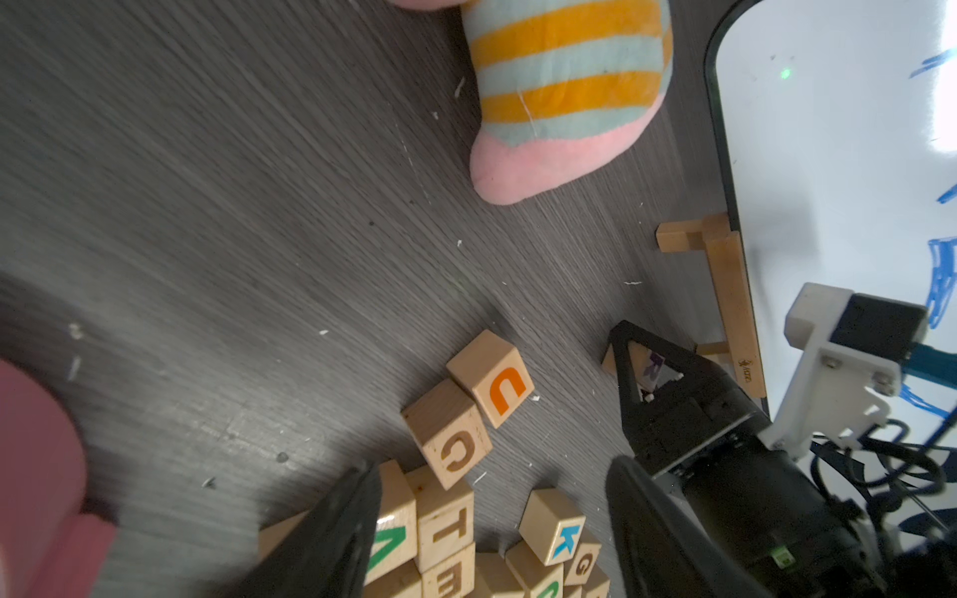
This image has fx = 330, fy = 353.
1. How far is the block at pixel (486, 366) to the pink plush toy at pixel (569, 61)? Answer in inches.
roughly 4.7 in
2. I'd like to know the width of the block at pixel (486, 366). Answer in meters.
roughly 0.039 m
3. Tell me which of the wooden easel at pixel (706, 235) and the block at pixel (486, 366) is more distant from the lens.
the wooden easel
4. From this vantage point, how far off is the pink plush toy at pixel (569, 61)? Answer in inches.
roughly 4.1 in
